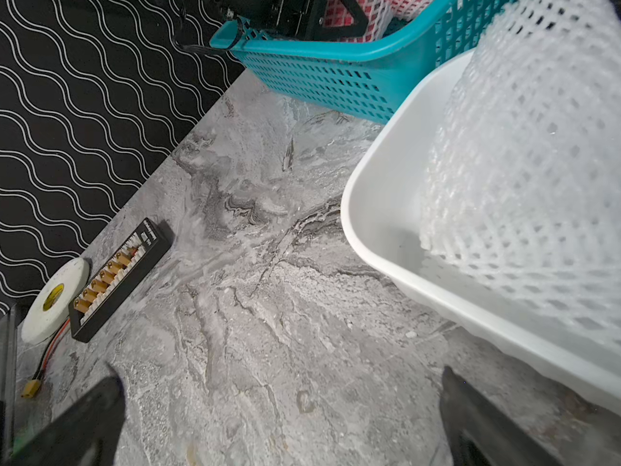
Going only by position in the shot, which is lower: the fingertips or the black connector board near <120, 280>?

the fingertips

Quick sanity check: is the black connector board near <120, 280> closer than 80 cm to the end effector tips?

yes

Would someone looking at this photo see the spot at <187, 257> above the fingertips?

yes

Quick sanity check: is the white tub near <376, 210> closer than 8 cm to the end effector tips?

no

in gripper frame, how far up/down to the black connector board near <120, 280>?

down by 14.2 cm

